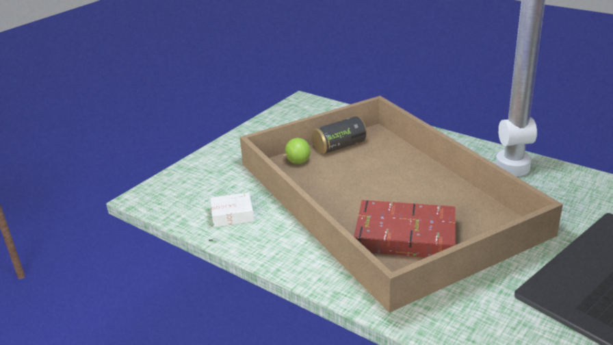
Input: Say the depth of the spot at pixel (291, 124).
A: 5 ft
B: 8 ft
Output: A
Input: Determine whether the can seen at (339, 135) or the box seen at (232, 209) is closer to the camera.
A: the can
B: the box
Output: B
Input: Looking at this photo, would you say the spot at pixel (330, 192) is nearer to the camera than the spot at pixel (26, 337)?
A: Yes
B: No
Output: A
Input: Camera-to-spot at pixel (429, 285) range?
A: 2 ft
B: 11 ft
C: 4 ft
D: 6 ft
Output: C
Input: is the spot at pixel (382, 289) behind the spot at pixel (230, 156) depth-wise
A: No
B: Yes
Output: A
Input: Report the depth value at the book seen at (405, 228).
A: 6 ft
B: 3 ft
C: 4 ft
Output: C
